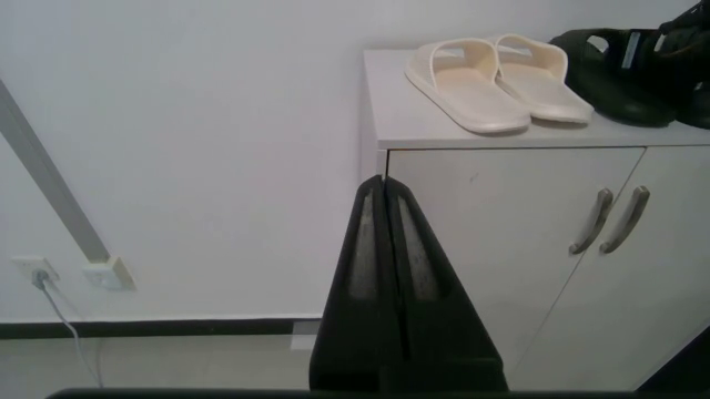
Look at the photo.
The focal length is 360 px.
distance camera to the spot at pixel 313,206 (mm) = 736
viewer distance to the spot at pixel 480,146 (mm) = 339
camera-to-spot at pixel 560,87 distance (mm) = 395
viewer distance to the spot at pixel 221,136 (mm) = 635
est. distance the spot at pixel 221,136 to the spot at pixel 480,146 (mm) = 464
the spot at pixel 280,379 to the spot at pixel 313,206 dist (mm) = 497
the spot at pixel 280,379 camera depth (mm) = 925
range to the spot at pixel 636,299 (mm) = 522
